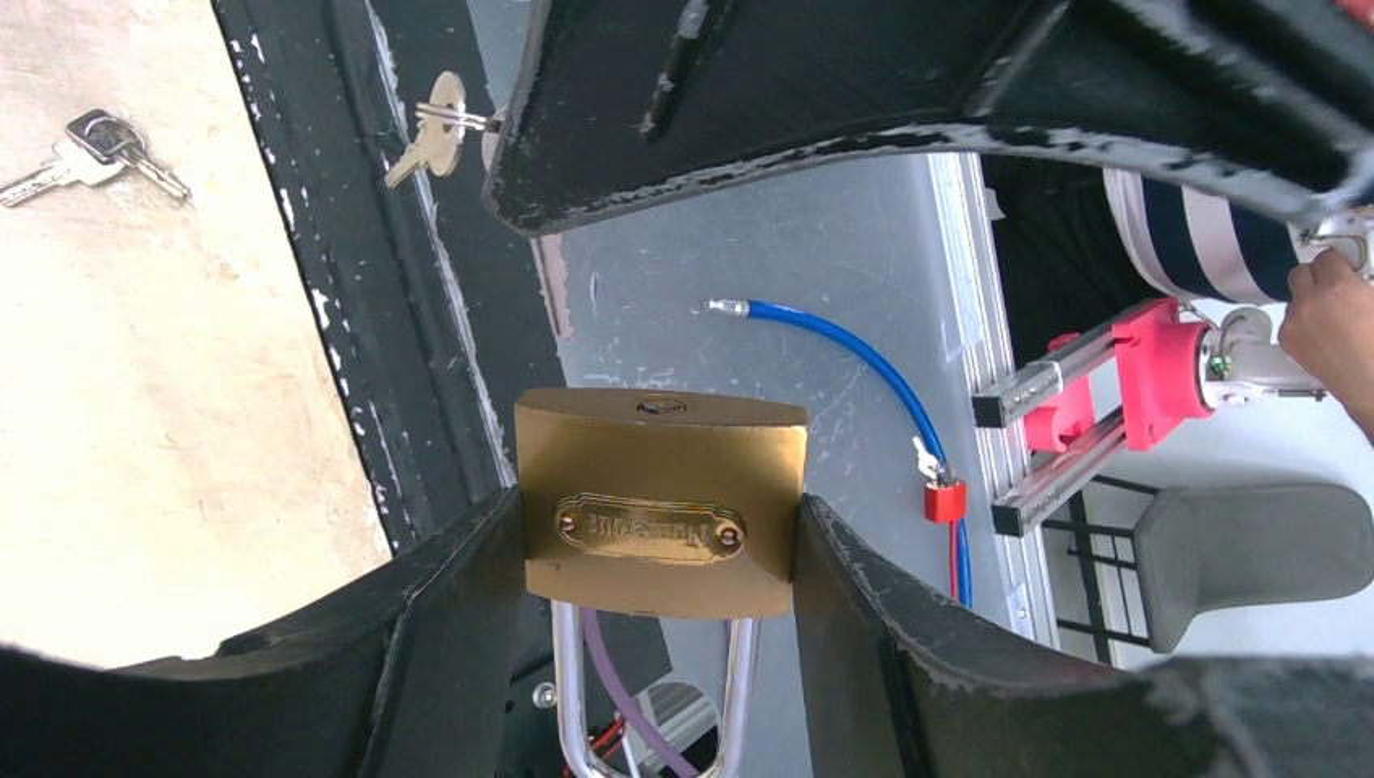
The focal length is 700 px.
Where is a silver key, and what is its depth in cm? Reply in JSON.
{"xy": [73, 169], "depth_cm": 26.4}
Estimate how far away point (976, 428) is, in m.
0.647
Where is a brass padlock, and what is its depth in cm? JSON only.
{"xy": [660, 474], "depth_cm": 13.3}
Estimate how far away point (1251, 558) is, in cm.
200.4
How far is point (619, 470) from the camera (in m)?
0.133
